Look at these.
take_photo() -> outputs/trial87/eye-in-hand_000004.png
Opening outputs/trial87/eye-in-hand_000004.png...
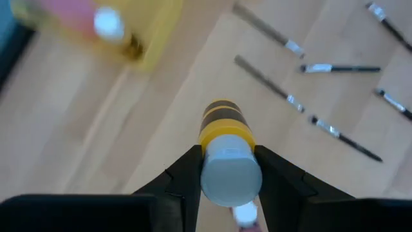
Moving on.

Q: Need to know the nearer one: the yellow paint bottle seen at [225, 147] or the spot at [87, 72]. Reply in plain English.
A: Between the yellow paint bottle seen at [225, 147] and the spot at [87, 72], the one that comes first in depth is the yellow paint bottle seen at [225, 147].
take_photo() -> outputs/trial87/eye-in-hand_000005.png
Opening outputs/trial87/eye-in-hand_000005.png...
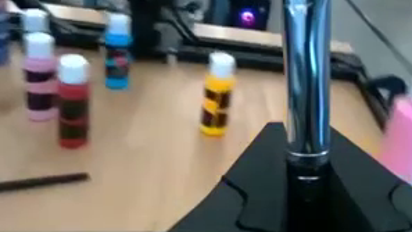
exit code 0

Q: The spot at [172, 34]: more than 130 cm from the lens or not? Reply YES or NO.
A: NO
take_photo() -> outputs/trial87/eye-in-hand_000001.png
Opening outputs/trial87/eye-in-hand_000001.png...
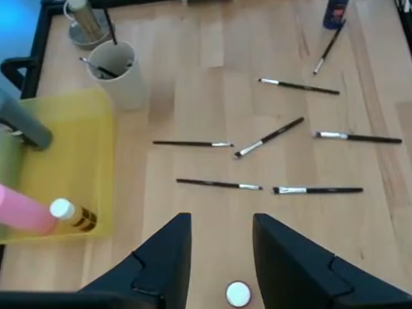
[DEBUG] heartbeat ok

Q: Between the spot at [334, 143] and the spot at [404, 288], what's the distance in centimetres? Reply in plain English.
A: A string stretched from the spot at [334, 143] to the spot at [404, 288] would measure 23.1 cm.
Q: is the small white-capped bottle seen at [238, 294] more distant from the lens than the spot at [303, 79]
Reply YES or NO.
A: NO
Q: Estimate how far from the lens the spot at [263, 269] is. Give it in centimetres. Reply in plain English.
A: The spot at [263, 269] appears at a camera distance of 9.2 cm.
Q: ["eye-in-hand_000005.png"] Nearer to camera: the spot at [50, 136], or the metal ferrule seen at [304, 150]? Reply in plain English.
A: Of the metal ferrule seen at [304, 150] and the spot at [50, 136], the one nearer the lens is the metal ferrule seen at [304, 150].
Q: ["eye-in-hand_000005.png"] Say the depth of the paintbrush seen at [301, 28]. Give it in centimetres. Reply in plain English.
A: Along the camera's viewing axis, the paintbrush seen at [301, 28] is 7.9 cm out.
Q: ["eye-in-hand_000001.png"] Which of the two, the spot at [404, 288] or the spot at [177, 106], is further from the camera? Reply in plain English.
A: Seen from the camera, of the spot at [404, 288] and the spot at [177, 106] the further one is the spot at [177, 106].
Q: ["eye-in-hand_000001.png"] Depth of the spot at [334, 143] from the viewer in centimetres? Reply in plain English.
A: From the lens, the spot at [334, 143] is about 55.3 cm away.
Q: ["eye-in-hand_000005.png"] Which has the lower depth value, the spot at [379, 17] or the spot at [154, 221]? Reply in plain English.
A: Of the spot at [379, 17] and the spot at [154, 221], nearest the camera position is the spot at [154, 221].
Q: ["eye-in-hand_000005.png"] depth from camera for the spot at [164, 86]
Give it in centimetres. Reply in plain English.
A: The z-distance from the camera to the spot at [164, 86] is 65.9 cm.
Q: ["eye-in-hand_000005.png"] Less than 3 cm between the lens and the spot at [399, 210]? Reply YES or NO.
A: NO
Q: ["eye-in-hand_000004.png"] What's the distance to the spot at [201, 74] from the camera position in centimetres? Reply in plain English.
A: Along the camera's viewing axis, the spot at [201, 74] is 33.4 cm out.
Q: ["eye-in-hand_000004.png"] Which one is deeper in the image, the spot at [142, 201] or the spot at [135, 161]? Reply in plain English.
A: Of the spot at [135, 161] and the spot at [142, 201], the camera is farther from the spot at [135, 161].
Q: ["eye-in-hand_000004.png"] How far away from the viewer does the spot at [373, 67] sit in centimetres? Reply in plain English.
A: The spot at [373, 67] sits 33.9 cm from the camera.
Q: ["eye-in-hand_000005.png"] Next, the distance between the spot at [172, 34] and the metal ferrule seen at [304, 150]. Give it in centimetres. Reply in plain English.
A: The direct distance between the spot at [172, 34] and the metal ferrule seen at [304, 150] works out to 67.9 cm.
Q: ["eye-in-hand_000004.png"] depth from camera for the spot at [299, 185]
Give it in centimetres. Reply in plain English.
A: The range from the camera to the spot at [299, 185] is 6.5 cm.
